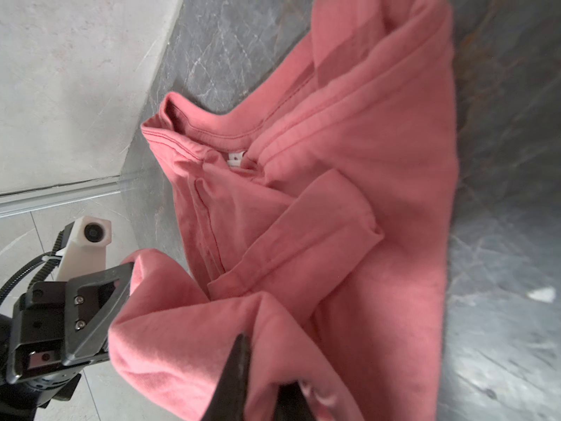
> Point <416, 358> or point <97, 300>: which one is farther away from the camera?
point <97, 300>
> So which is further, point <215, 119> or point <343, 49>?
point <215, 119>
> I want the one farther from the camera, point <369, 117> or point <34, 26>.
point <34, 26>
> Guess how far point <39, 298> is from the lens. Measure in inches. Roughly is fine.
7
